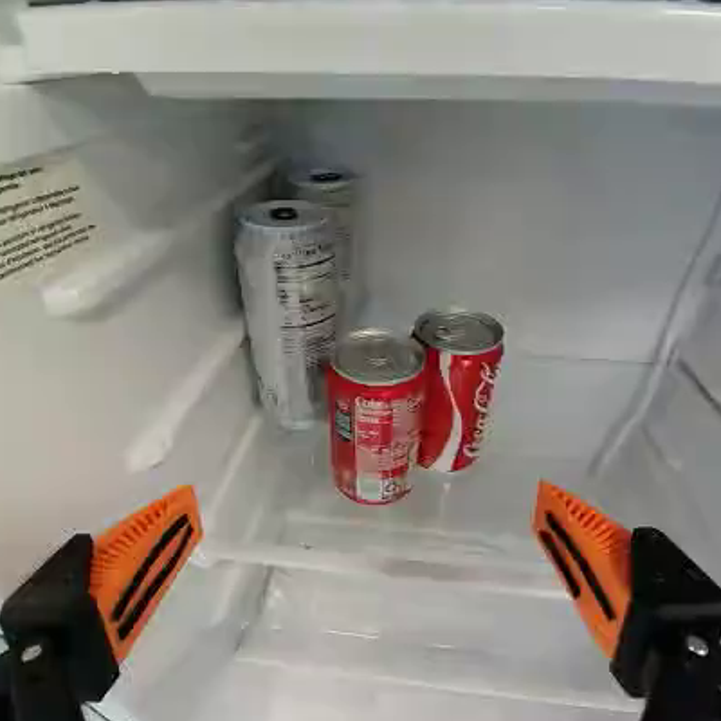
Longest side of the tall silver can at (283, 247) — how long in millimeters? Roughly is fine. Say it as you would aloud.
One hundred sixty-two millimetres
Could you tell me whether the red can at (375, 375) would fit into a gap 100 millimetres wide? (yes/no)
Yes
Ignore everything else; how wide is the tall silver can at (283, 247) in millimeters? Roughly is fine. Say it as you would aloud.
Sixty millimetres
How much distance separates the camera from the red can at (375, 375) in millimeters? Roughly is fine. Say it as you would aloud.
Two hundred thirty-six millimetres
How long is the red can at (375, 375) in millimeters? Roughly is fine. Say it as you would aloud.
One hundred twelve millimetres
